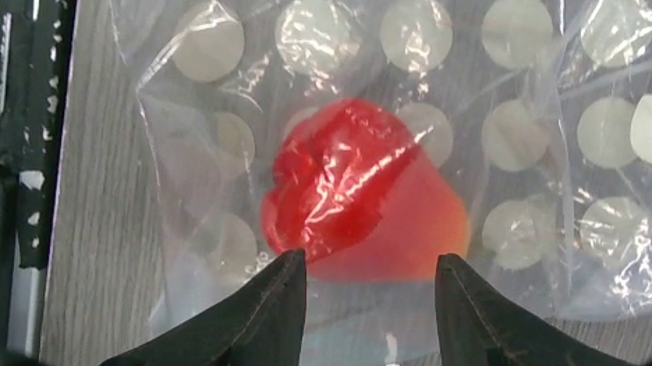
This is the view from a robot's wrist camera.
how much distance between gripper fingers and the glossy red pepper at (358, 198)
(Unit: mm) Around 27 mm.
